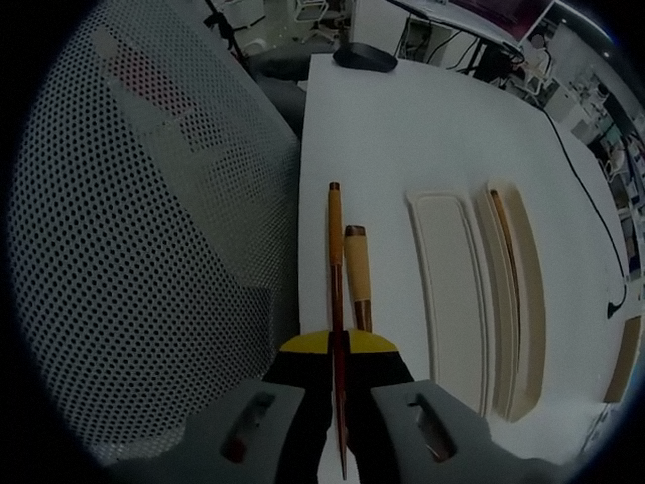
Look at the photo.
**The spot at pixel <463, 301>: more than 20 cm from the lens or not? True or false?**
False.

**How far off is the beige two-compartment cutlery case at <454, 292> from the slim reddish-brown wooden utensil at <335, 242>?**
10.3 cm.

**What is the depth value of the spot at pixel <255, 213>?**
13.8 cm.

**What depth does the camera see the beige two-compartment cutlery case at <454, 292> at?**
14.6 cm.

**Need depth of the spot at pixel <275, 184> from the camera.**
16.3 cm.

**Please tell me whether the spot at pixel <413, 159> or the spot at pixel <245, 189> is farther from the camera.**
The spot at pixel <413, 159>.

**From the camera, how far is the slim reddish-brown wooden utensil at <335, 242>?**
13.5 cm.

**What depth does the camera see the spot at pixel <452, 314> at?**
14.0 cm.

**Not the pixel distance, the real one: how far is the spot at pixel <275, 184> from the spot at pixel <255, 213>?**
3.6 cm.

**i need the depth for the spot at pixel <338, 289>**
12.5 cm.

